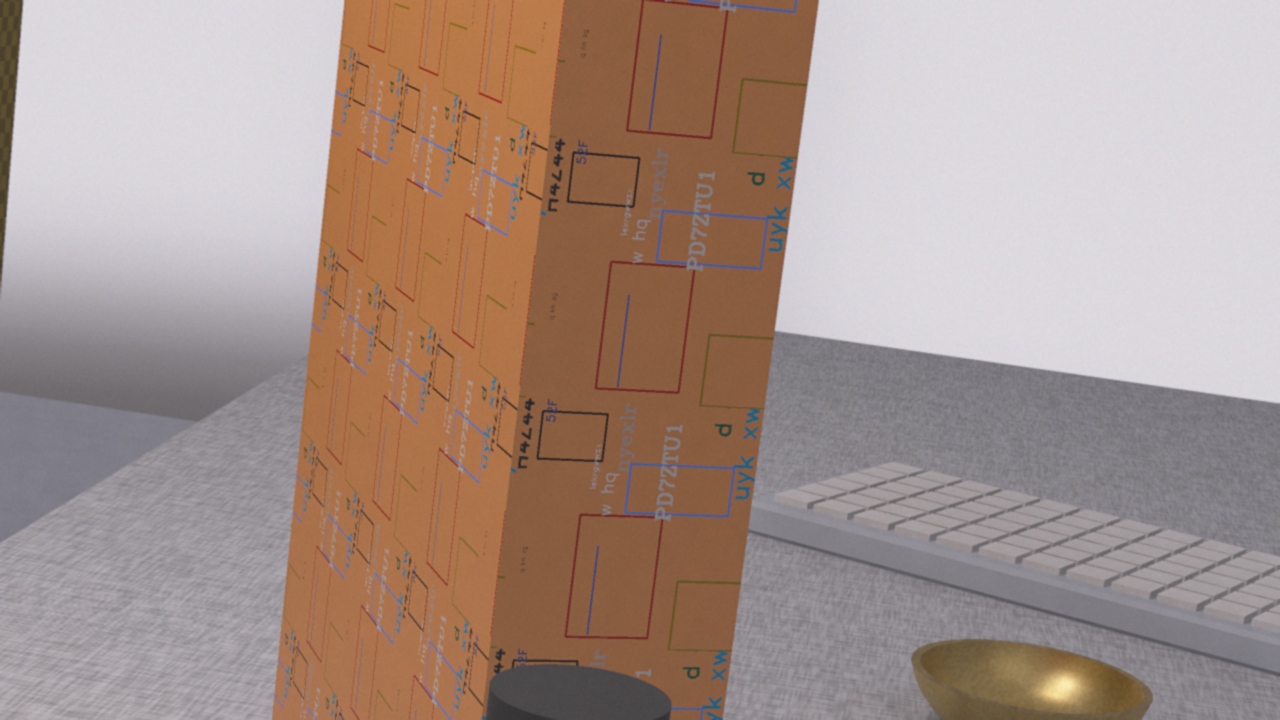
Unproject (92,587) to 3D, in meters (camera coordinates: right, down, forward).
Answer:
(-0.189, 0.078, 0.885)

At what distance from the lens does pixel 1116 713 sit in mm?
811

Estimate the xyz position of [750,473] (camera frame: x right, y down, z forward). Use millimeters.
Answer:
(24, 24, 549)

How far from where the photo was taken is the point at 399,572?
2.000ft

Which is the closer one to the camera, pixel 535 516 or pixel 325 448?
pixel 535 516

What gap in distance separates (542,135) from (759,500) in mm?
566

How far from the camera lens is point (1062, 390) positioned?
1508mm

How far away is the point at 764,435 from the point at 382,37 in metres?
0.65

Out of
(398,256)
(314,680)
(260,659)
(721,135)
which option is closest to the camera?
(721,135)

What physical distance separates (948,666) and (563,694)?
18.27 inches

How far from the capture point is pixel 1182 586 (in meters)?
1.01

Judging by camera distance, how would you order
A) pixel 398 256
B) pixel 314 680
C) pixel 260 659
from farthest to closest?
pixel 260 659 > pixel 314 680 > pixel 398 256

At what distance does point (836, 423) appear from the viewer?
1328mm

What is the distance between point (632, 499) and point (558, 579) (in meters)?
0.02

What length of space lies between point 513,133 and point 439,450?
0.08 metres

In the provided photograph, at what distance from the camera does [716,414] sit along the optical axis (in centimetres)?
54.3

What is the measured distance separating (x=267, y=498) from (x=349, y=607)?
388 mm

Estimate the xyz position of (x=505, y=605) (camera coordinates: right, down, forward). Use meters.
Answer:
(-0.028, 0.051, 0.537)

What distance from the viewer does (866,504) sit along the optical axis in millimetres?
1078

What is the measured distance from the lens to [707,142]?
0.53m

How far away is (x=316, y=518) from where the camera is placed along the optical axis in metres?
0.69

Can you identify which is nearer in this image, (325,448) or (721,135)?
(721,135)

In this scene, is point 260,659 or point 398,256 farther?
point 260,659
